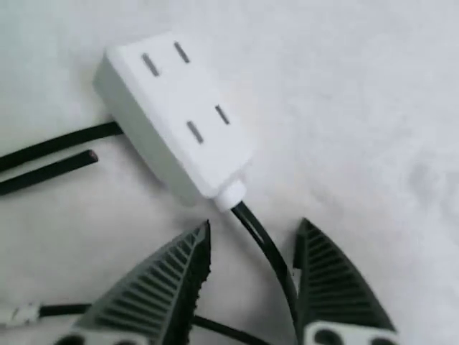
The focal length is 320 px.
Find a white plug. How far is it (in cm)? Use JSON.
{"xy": [155, 86], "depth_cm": 9.6}
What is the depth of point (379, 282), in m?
0.130
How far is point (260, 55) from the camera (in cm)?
11.7
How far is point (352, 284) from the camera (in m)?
0.096
